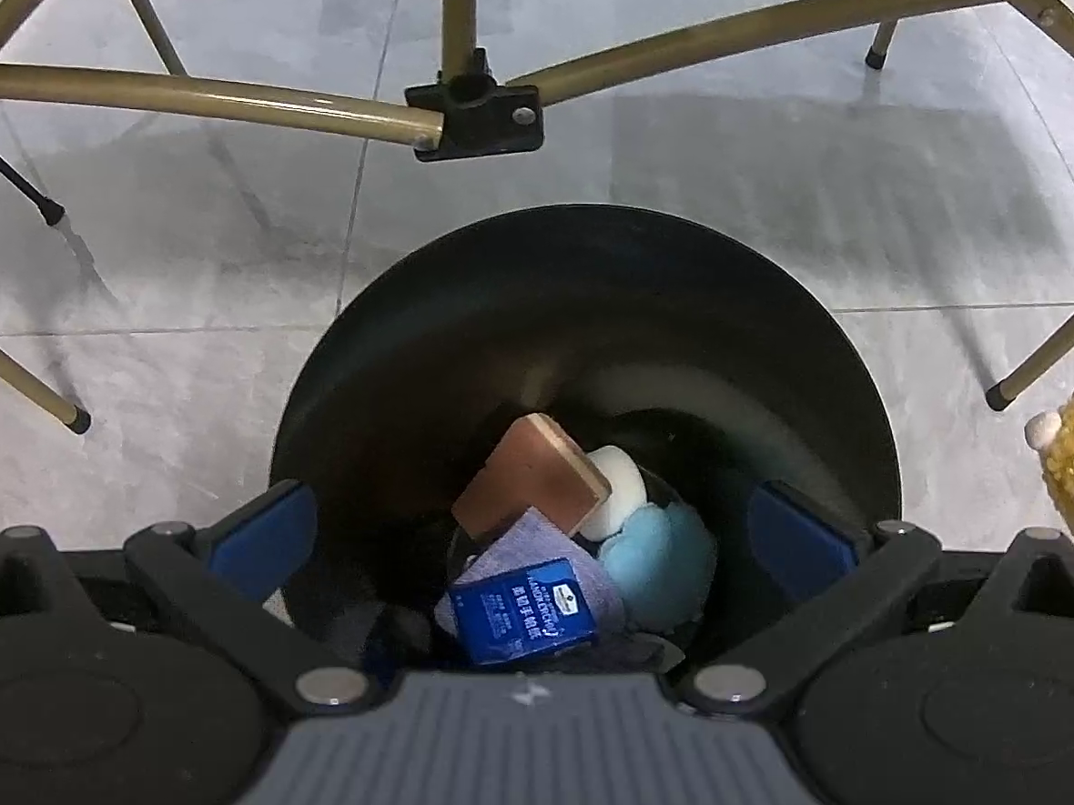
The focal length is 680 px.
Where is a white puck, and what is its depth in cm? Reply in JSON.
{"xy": [620, 478], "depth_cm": 42.8}
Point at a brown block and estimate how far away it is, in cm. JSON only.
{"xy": [529, 474], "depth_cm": 41.3}
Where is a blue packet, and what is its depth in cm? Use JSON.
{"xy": [524, 615], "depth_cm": 36.3}
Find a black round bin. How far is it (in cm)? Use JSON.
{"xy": [392, 333], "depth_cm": 27.5}
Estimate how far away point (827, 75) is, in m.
0.684
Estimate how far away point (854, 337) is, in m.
0.534
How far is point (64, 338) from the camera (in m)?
0.571
